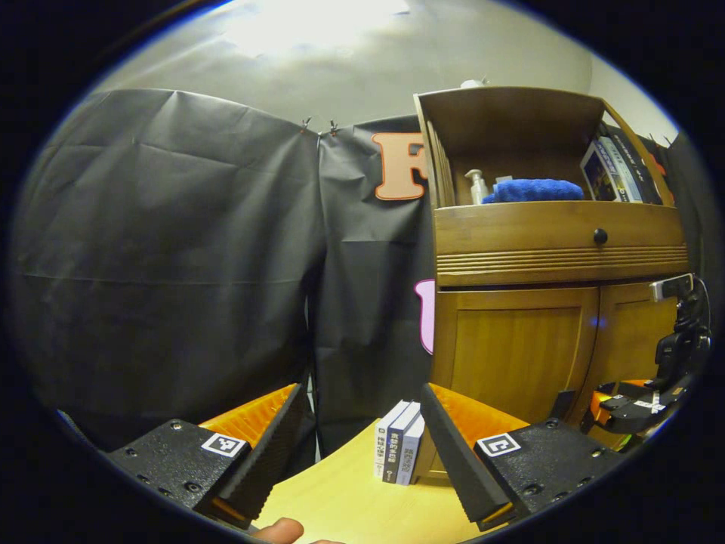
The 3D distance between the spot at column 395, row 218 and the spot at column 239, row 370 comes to 0.69 m.
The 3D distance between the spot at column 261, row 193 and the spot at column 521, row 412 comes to 0.84 m.
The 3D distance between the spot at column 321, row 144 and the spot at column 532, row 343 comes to 1.04 m.
